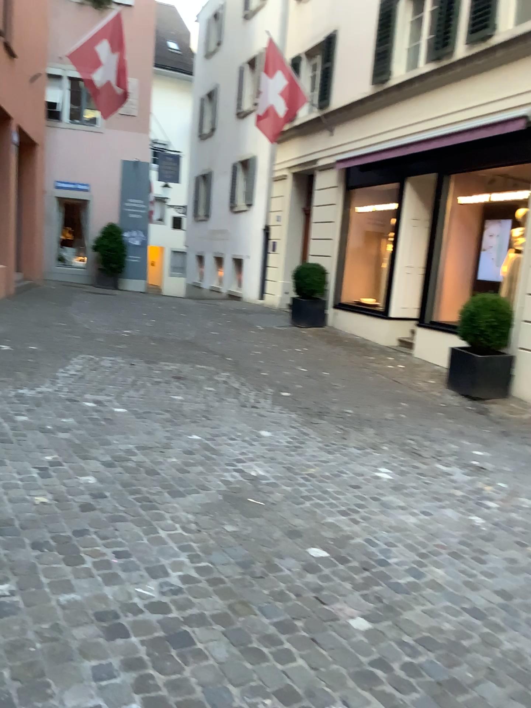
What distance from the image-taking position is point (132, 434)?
13.8 feet

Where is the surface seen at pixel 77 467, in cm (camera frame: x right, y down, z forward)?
(-108, 70, 338)

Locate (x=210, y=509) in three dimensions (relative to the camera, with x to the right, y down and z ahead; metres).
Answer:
(-0.29, 0.87, 3.13)

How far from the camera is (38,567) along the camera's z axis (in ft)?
7.50

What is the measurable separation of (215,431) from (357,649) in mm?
2617

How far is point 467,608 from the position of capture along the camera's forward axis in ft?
8.49

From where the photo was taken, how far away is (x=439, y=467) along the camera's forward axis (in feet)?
15.4

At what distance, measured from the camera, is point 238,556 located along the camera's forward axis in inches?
105

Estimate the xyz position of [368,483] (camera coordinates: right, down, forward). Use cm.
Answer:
(71, 94, 402)

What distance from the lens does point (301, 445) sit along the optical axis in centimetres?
463

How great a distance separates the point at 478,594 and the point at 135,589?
1.58 metres

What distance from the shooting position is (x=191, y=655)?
6.37ft

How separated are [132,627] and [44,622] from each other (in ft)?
0.96

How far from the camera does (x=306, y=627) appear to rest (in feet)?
7.29

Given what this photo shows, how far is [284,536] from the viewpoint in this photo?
2971 mm

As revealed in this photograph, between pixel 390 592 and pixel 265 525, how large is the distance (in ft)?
2.39

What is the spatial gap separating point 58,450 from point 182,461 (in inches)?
30.2
